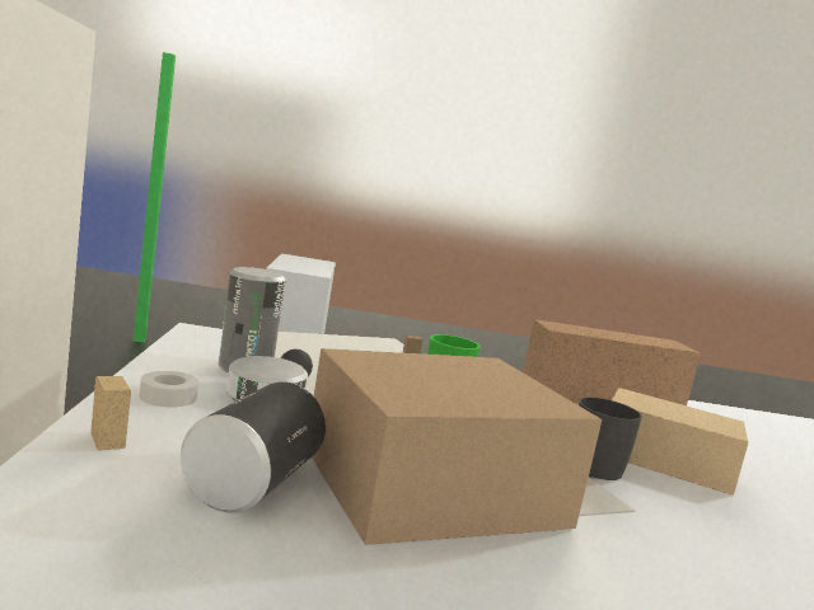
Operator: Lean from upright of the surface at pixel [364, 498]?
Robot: 0 deg
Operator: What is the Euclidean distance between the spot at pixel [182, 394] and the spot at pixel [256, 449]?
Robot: 9.2 in
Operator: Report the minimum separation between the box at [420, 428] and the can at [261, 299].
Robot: 7.8 in
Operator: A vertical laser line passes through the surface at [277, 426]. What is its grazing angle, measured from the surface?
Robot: 48 deg
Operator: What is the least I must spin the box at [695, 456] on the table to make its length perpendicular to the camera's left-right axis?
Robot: 68 deg
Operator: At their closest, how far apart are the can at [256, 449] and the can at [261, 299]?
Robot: 7.9 in
